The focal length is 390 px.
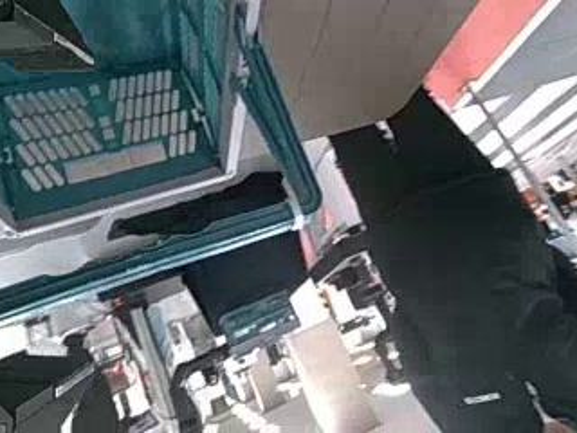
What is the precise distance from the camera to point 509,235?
35.79 inches

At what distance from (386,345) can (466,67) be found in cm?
183.7

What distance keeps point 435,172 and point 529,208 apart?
0.790 feet

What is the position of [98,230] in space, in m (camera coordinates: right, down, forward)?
(-1.140, 0.082, 2.322)

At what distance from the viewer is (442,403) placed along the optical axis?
965 millimetres

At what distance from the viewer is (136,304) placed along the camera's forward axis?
2.761 metres

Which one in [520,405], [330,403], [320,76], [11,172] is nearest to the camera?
[11,172]

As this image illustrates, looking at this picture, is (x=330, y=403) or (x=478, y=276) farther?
(x=330, y=403)

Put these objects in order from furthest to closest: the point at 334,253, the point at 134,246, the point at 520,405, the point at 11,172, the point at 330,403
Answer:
the point at 330,403
the point at 134,246
the point at 334,253
the point at 520,405
the point at 11,172

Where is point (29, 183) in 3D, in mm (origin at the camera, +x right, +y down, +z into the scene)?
(-228, -29, 340)

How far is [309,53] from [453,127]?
0.685 m

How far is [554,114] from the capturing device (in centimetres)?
393.8

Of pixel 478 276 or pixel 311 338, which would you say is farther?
pixel 311 338

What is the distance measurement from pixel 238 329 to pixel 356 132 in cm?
151.8

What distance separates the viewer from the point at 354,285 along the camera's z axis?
2310 mm

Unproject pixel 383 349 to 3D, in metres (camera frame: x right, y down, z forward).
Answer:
(0.510, 0.718, 2.107)

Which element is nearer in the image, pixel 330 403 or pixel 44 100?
pixel 44 100

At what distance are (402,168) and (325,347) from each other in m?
5.213

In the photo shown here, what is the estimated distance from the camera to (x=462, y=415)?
3.045 ft

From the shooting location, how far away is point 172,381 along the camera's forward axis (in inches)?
100.11

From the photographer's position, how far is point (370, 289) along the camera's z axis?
2315 mm

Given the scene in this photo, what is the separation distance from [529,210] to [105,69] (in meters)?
0.980

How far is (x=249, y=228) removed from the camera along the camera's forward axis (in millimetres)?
201
